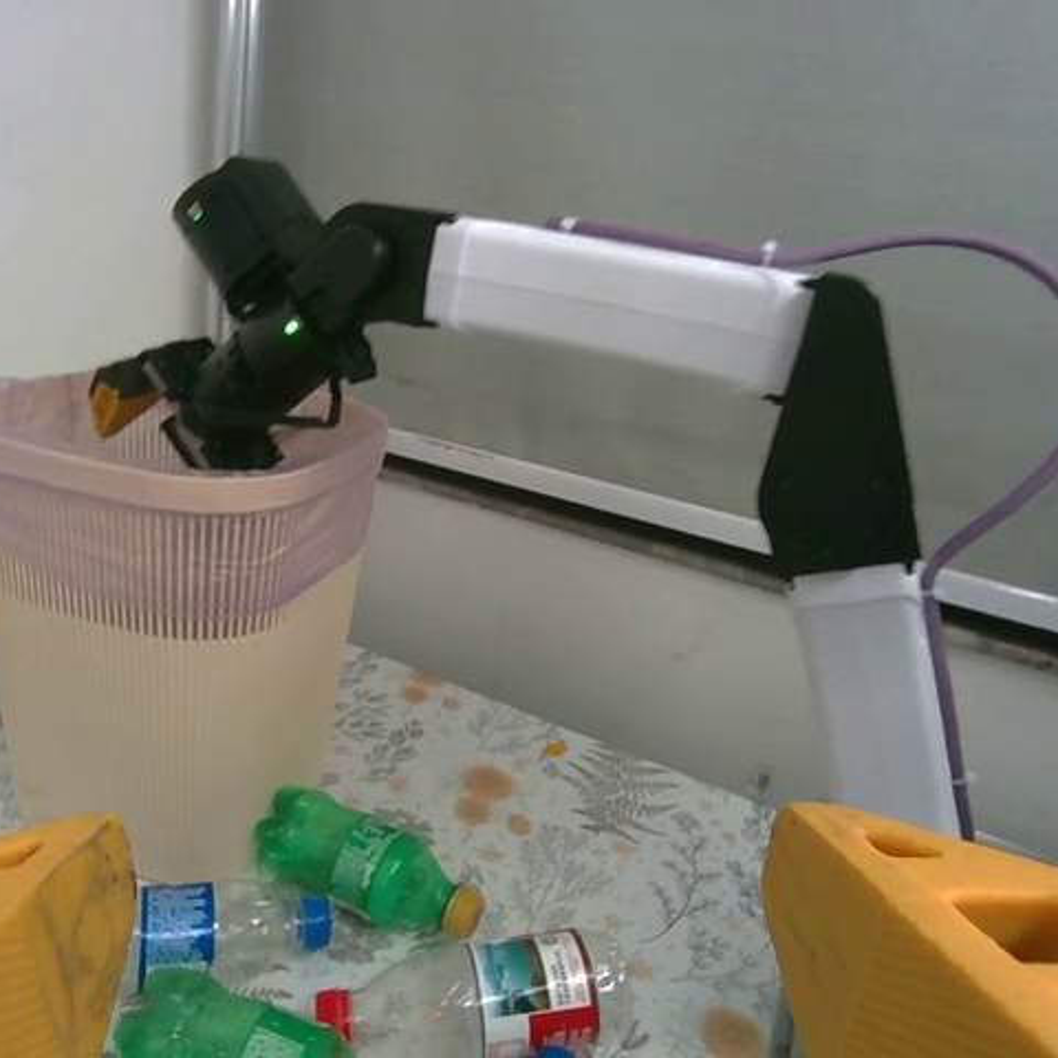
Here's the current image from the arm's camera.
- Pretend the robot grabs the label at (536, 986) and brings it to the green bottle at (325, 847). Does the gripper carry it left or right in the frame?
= left
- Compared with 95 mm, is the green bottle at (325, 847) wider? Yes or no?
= No.
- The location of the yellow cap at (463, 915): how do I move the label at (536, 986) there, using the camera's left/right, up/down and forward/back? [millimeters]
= 37 left / 5 up / 77 forward
